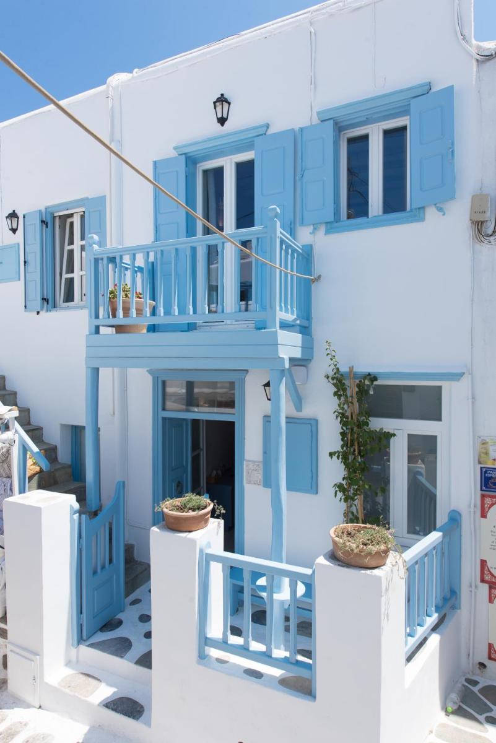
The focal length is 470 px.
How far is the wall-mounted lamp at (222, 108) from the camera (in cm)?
558.6
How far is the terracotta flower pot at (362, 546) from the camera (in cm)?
293.0
